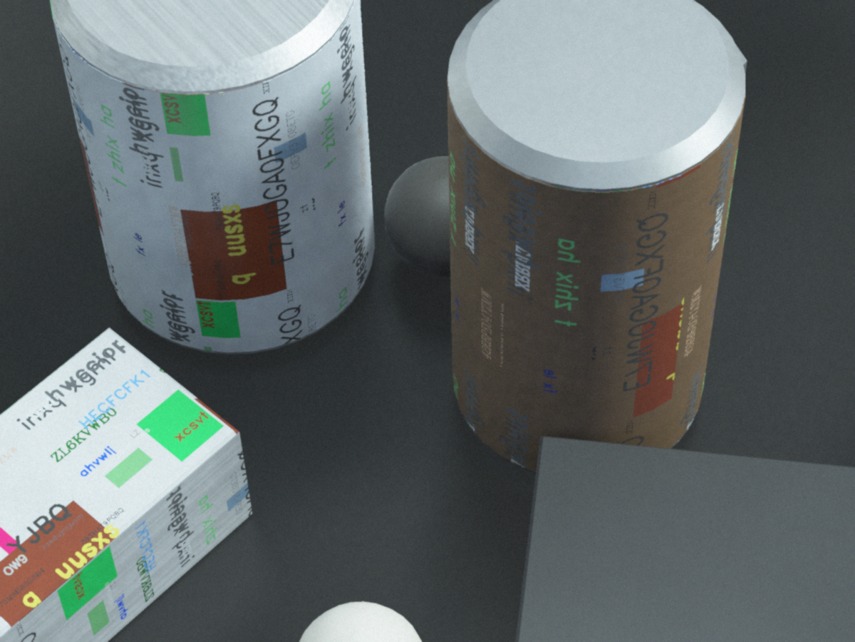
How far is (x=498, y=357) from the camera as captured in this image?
517 mm

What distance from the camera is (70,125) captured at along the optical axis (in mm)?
629

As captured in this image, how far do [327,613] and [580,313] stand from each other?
91 millimetres

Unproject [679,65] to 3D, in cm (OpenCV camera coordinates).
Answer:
(5.5, -5.6, 47.1)

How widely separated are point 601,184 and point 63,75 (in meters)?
0.241

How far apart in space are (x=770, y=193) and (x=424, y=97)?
10.6 centimetres

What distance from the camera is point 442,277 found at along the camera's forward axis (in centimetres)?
59.2

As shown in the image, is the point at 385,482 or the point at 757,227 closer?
the point at 385,482

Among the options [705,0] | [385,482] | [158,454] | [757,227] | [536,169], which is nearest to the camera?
[536,169]

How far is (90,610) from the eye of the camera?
1.671 ft

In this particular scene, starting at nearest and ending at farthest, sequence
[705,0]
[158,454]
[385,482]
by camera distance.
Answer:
[158,454], [385,482], [705,0]

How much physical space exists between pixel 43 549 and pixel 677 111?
17.7 cm

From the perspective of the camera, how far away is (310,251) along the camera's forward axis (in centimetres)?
54.9

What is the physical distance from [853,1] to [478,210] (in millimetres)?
221

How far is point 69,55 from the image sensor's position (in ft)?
1.660

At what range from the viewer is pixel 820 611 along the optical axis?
0.497 metres

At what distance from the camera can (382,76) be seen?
638 millimetres

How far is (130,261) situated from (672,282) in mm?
149

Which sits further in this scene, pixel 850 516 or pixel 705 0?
pixel 705 0

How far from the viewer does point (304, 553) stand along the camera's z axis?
1.769 ft

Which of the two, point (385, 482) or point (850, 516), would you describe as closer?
point (850, 516)

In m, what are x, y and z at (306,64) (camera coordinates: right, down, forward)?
(-0.028, -0.060, 0.498)

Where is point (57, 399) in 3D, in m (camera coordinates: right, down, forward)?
(-0.090, 0.019, 0.522)
